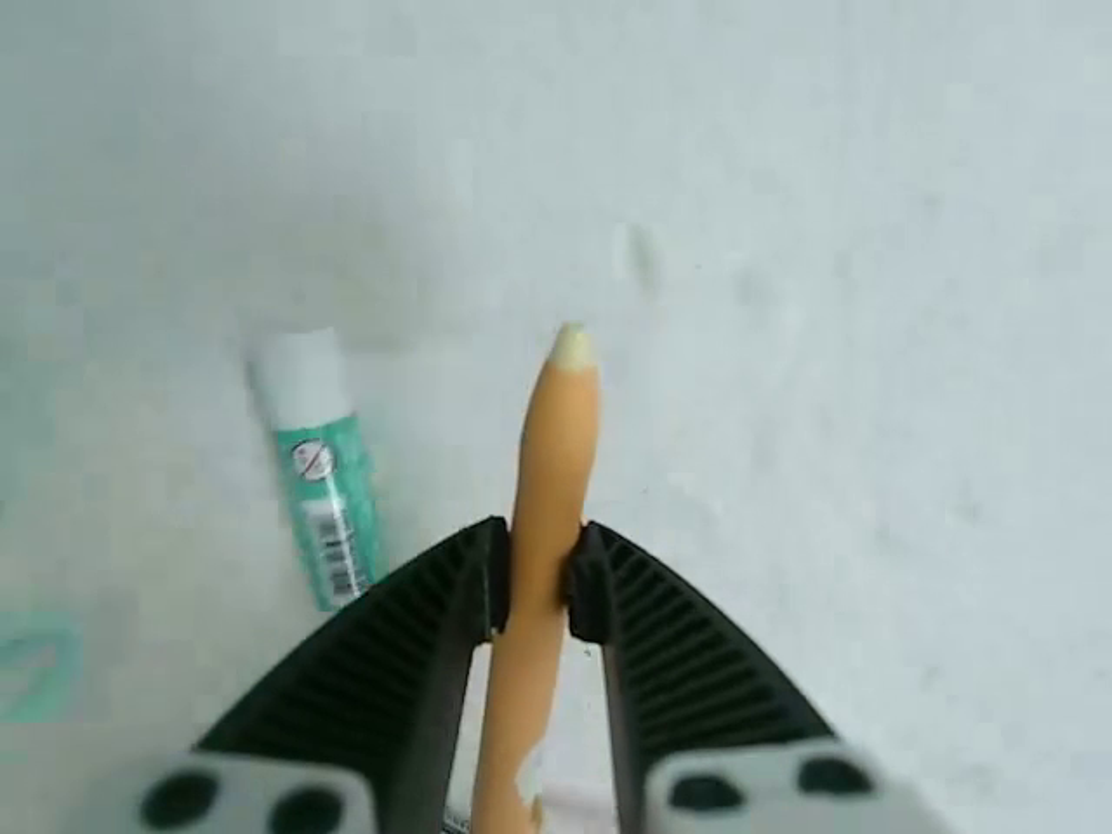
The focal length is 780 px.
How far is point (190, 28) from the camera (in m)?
0.166
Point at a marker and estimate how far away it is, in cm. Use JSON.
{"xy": [562, 417], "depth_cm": 12.8}
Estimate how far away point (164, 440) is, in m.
0.196
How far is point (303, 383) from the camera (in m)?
0.187
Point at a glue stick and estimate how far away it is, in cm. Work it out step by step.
Position in the image: (299, 365)
Opposite edges: (282, 478), (367, 456)
Span in pixels = sqrt((367 - 282)**2 + (478 - 456)**2) = 88 px
Physical span ~ 2.1 cm
Depth = focal length * physical span / span in pixels = 780 * 2.1 / 88 = 18.6 cm
